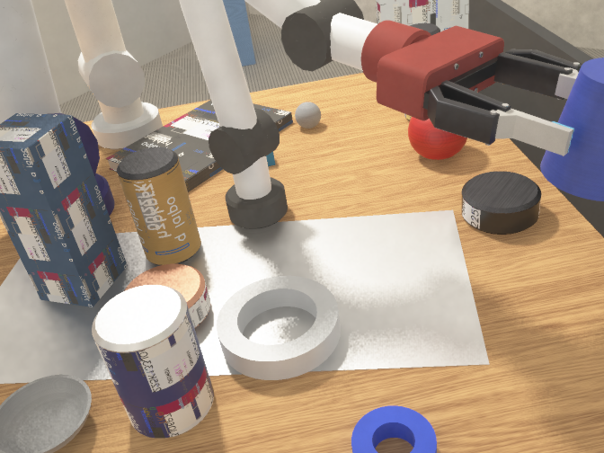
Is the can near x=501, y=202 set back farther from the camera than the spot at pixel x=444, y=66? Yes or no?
Yes
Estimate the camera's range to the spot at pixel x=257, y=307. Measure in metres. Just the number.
0.624
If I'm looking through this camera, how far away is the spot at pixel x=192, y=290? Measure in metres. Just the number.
0.617
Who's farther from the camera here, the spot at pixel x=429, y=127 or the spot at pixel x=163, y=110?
spot at pixel x=163, y=110
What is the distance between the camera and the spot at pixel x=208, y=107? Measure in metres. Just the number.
1.029
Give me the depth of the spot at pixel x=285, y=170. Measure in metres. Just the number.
0.862
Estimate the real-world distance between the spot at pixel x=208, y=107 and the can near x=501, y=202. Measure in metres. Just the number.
0.540
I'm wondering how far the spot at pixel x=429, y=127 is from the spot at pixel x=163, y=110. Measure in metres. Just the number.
0.508
